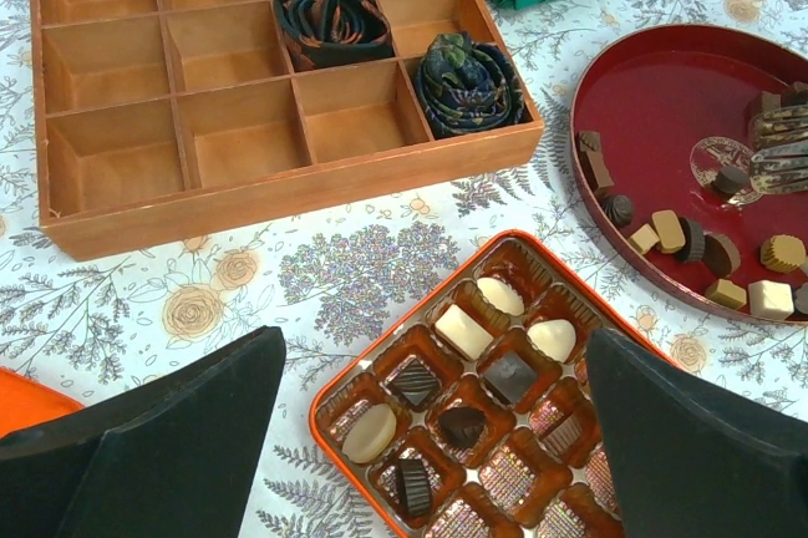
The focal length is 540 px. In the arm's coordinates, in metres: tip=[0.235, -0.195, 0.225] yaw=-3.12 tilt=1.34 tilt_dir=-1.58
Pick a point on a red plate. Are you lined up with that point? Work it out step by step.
Red plate: at (660, 90)
Where the gripper would land if lowered straight down: (403, 446)
Gap right in the picture ≈ 0.228 m
Gap up in the picture ≈ 0.323 m
Picture right, in the arm's axes = (cos(yaw), sin(yaw)) = (cos(-3.12), sin(-3.12)) = (-1.000, -0.022)
Picture up, in the arm's axes = (-sin(yaw), cos(yaw)) = (0.022, -1.000)
Move = gap right × picture right + gap up × picture up = 0.228 × (-1.000, -0.022) + 0.323 × (0.022, -1.000) = (-0.221, -0.328) m
New position = tip + move = (0.235, -0.195) + (-0.221, -0.328) = (0.014, -0.523) m
Distance to move = √((-0.221)² + (-0.328)²) = 0.396 m
Lined up (within 0.02 m)? 0.396 ≥ 0.02, so no
